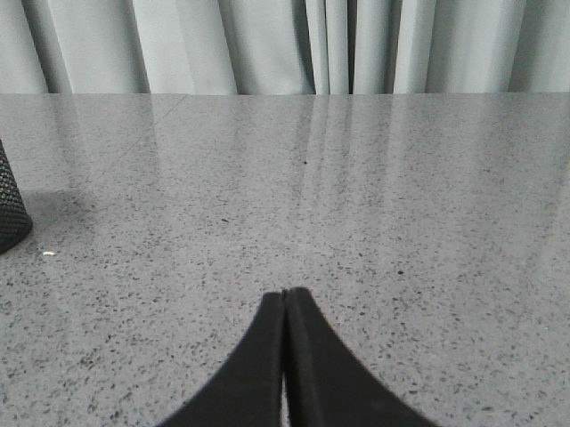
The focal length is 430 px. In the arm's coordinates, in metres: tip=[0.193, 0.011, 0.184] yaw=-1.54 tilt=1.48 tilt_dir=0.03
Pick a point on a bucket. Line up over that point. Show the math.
Bucket: at (11, 209)
Spot straight below the gripper: below the picture
Offset right in the picture ≈ -0.176 m
Offset up in the picture ≈ 0.162 m
Picture right, in the arm's axes = (cos(yaw), sin(yaw)) = (cos(-1.54), sin(-1.54)) = (0.031, -1.000)
Picture up, in the arm's axes = (-sin(yaw), cos(yaw)) = (1.000, 0.031)
Move = offset right × picture right + offset up × picture up = -0.176 × (0.031, -1.000) + 0.162 × (1.000, 0.031) = (0.157, 0.181) m
Goal = tip + move = (0.193, 0.011) + (0.157, 0.181) = (0.350, 0.192) m
Length of the move = √(0.157² + 0.181²) = 0.240 m
Lined up to begin with (within 0.02 m)? 0.240 ≥ 0.02, so no
